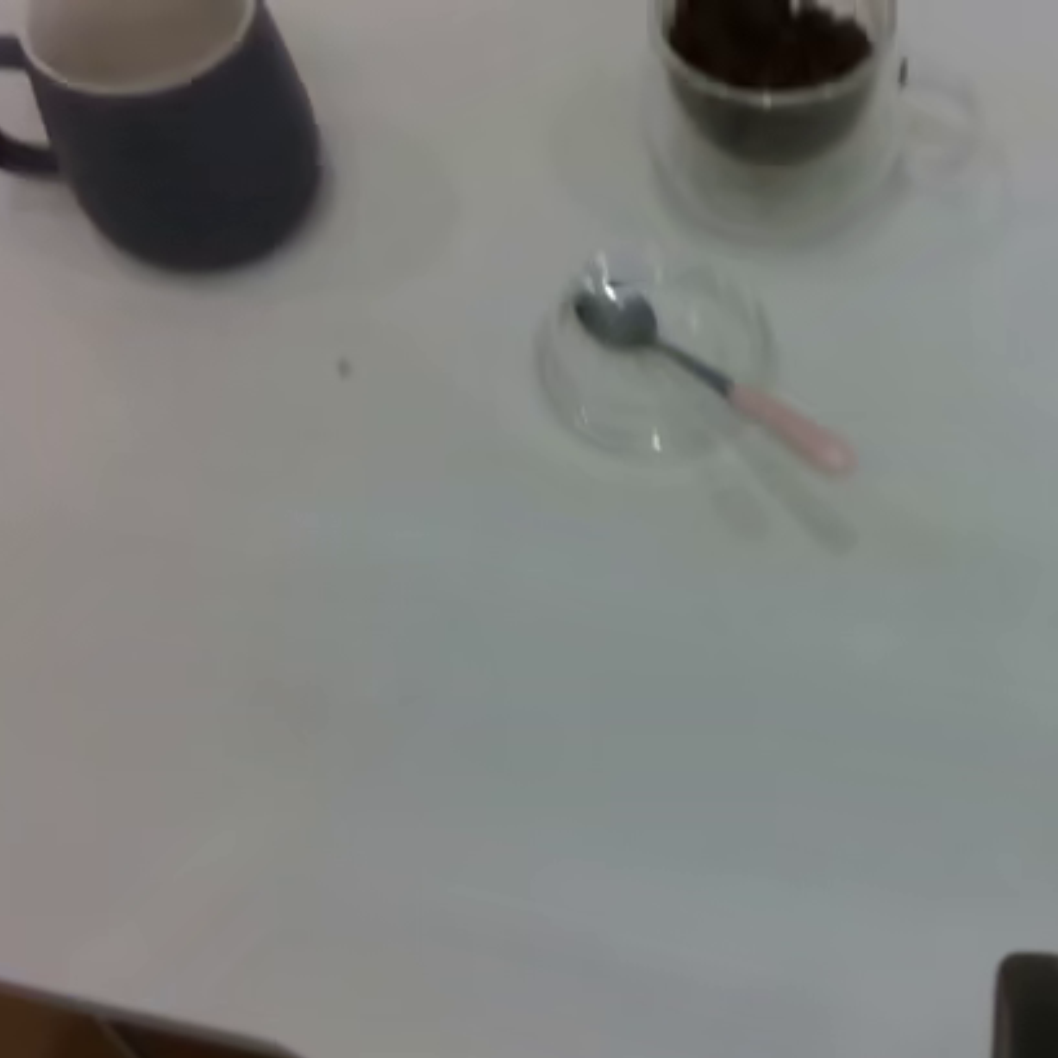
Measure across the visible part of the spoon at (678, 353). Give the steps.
Actual size: about 12.2 cm
Endpoints: (577, 294), (854, 455)
Size in the image = sqrt((854 - 577)^2 + (455 - 294)^2) = 320 px
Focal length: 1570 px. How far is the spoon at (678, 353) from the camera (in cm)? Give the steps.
Depth = focal length * actual size / size in the image = 1570 * 12.2 / 320 = 59.9 cm
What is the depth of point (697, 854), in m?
0.486
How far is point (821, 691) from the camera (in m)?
0.512
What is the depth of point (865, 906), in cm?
47.9
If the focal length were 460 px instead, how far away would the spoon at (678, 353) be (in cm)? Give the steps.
Depth = focal length * actual size / size in the image = 460 * 12.2 / 320 = 17.5 cm
